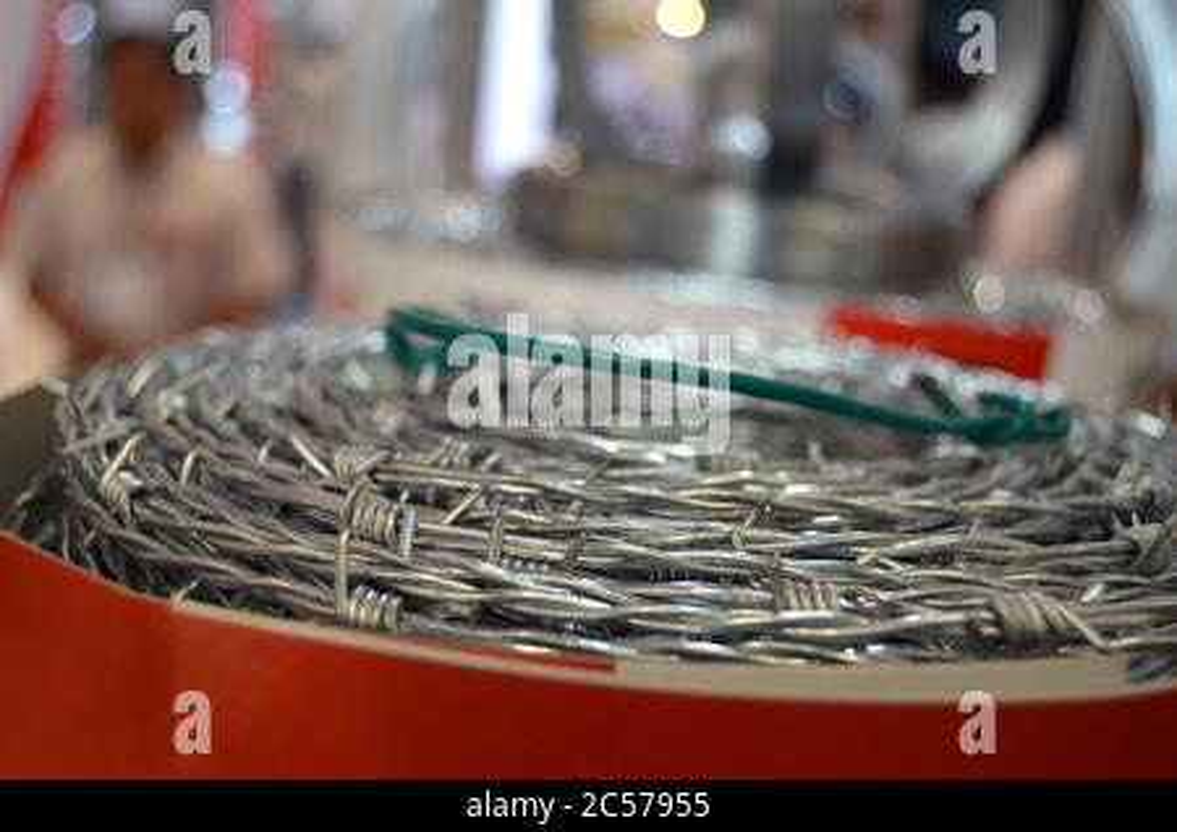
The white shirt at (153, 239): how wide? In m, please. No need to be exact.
around 0.5 m
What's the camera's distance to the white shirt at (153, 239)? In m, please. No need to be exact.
around 3.9 m
